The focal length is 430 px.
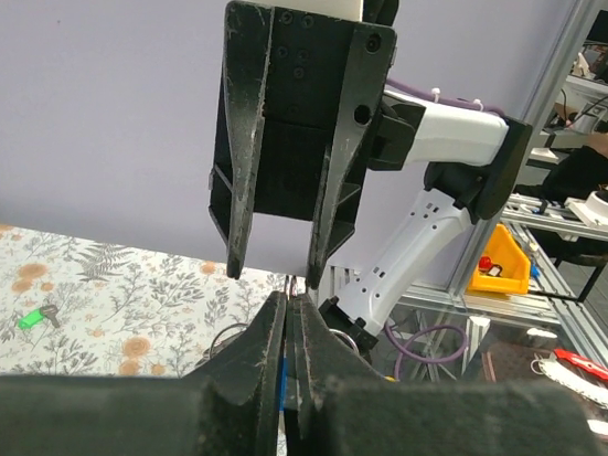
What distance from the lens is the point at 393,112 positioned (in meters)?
0.333

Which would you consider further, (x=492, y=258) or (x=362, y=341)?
(x=492, y=258)

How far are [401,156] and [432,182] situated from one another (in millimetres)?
225

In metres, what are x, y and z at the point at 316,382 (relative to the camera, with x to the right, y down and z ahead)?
(0.002, 0.026, 0.072)

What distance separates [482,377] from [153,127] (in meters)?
0.710

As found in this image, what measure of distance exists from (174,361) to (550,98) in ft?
2.311

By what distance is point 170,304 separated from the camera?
2.355 feet

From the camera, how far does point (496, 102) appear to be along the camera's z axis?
715mm

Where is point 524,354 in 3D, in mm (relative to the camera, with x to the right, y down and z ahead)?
(397, 228, 763)

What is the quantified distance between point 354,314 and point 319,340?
1.460ft

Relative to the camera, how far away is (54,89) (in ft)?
2.447

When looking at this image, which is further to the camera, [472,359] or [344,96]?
[472,359]

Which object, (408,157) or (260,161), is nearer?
(260,161)

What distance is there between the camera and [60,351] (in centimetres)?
59.4

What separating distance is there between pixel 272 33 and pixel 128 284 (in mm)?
647

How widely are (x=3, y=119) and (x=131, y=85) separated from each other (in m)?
0.263

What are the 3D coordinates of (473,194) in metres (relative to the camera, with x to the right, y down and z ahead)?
(0.202, -0.039, 0.516)

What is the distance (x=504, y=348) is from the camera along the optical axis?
0.769 meters

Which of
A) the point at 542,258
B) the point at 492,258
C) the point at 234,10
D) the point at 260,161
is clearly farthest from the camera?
the point at 542,258

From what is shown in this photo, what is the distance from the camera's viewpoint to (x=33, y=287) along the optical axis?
2.276 ft

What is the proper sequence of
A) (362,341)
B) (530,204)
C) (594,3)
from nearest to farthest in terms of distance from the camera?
(362,341), (594,3), (530,204)

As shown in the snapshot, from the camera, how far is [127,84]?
0.735 metres

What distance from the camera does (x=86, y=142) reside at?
0.790m
